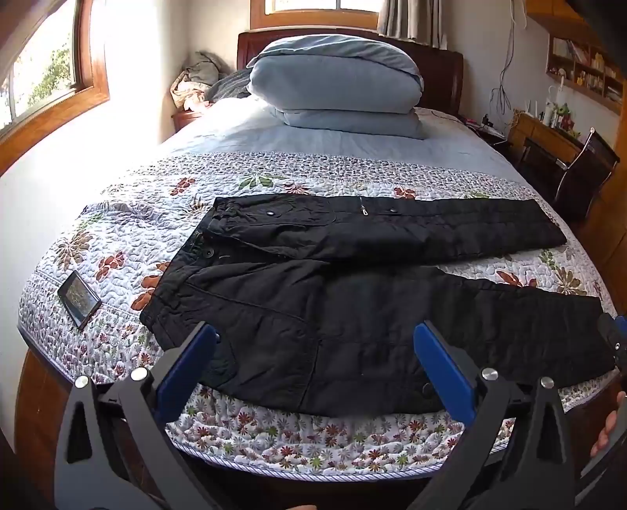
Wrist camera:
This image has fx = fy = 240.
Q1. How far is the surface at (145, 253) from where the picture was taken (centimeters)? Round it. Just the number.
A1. 38

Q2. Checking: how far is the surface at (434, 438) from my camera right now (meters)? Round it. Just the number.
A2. 0.20

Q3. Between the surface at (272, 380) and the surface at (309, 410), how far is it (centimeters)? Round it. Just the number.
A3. 5

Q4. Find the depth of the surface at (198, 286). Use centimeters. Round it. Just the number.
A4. 31

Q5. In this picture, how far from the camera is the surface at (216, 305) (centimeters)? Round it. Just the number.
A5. 30

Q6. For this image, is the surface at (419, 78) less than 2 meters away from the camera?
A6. yes

